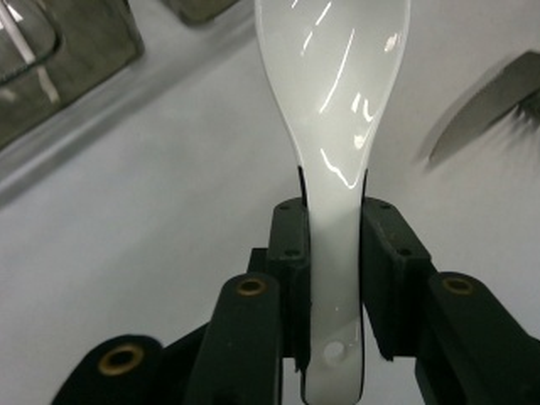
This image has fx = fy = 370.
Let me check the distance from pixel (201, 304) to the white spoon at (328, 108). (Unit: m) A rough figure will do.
A string stretched from pixel (201, 304) to the white spoon at (328, 108) would measure 0.11m.

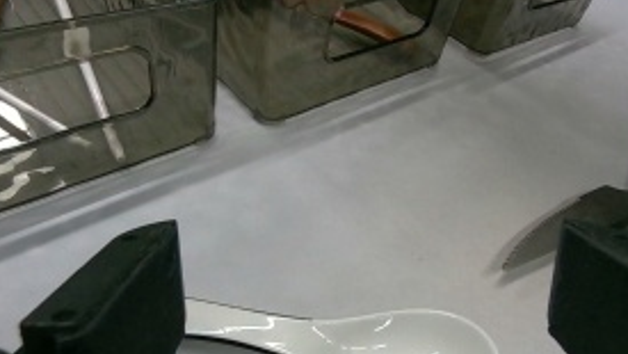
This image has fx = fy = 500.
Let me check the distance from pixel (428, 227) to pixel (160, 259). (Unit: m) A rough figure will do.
A string stretched from pixel (428, 227) to pixel (160, 259) would measure 0.17m.

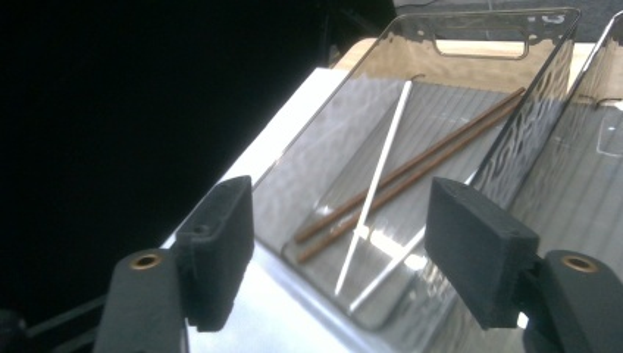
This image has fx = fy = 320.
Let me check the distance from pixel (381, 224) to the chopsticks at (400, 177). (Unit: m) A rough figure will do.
A string stretched from pixel (381, 224) to the chopsticks at (400, 177) would measure 0.05m.

